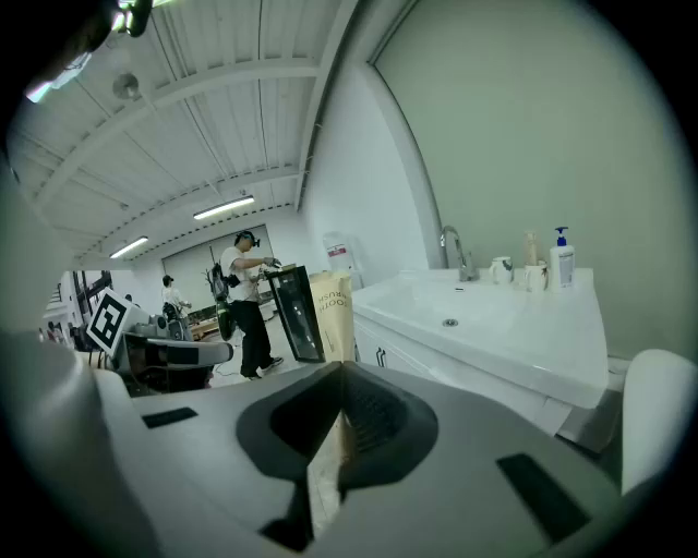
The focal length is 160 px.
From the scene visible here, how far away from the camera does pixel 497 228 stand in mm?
598

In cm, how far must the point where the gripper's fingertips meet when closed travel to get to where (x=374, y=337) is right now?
66.9

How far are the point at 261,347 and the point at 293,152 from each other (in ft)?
9.09

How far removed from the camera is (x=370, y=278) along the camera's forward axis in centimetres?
166.5

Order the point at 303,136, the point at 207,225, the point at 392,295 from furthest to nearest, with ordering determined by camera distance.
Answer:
the point at 207,225, the point at 303,136, the point at 392,295

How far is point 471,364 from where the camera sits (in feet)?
0.91

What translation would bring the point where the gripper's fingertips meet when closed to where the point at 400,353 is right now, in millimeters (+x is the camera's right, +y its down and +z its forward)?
(201, 220, 449)

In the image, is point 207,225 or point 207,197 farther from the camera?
point 207,225

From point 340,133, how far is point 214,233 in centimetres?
390.4

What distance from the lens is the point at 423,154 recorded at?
2.681ft

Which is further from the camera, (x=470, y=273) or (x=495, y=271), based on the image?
(x=470, y=273)

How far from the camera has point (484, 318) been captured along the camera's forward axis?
0.51 meters

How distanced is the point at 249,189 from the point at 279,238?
1499 mm

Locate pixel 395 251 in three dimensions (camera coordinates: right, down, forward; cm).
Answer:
(34.7, -20.1, 116.2)

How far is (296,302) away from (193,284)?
12.285 ft

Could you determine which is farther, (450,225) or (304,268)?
(304,268)

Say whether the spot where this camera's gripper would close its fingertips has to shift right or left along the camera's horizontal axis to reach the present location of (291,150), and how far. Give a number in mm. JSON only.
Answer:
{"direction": "left", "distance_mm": 850}

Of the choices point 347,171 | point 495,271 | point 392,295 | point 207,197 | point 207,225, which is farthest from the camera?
point 207,225

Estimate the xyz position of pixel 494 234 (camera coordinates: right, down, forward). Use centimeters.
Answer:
(70.5, -21.1, 62.2)

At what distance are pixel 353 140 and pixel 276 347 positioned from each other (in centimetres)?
268.3

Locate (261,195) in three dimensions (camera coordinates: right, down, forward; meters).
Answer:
(-1.813, -1.750, 3.015)

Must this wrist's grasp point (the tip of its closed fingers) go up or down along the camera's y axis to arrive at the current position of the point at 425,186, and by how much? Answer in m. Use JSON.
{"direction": "up", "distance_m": 0.615}

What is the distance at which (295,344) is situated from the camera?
168.4 cm

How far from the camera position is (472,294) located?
573mm

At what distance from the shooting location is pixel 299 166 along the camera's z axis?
2.27 meters

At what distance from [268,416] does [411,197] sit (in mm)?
1046

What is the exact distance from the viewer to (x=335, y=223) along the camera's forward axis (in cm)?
210.8
